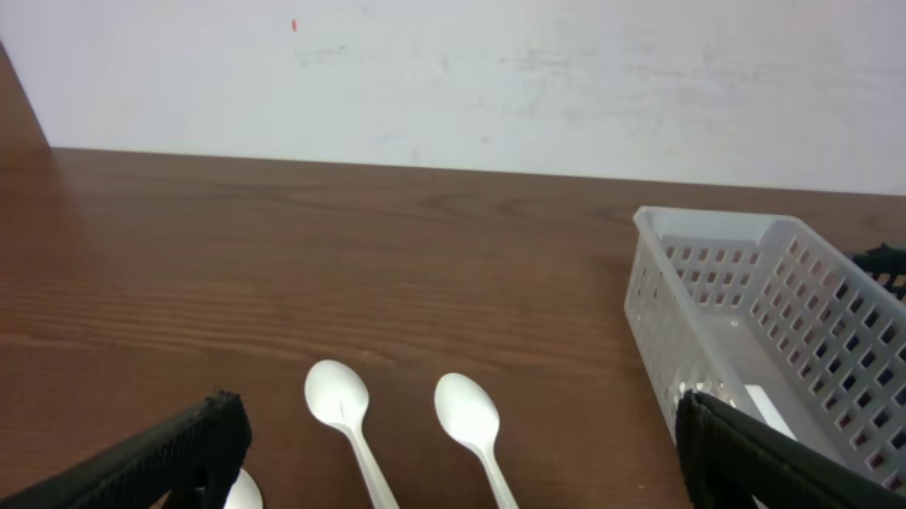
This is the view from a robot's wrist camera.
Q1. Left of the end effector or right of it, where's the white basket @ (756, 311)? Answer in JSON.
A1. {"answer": "right"}

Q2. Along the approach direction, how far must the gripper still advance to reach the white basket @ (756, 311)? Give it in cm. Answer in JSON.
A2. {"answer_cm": 24.9}

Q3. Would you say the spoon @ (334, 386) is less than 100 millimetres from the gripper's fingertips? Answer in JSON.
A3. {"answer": false}

